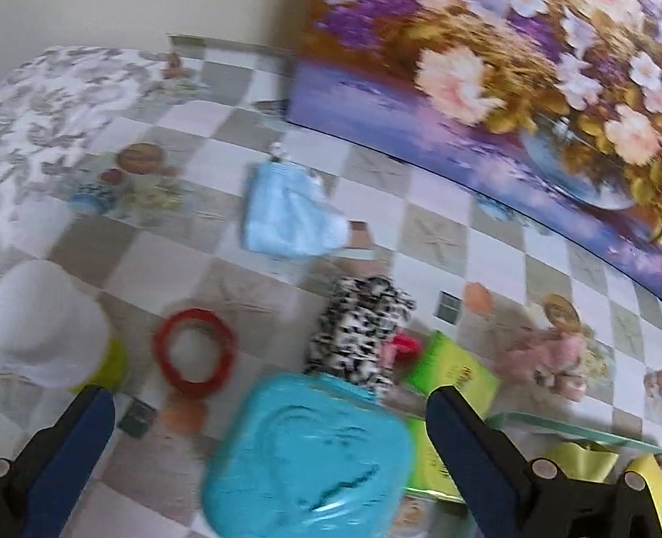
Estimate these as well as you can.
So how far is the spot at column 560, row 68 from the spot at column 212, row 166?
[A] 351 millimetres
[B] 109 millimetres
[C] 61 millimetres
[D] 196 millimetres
A
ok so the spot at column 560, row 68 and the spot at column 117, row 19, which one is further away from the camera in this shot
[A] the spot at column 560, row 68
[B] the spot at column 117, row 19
B
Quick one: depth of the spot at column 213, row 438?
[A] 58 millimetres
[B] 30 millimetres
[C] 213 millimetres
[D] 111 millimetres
C
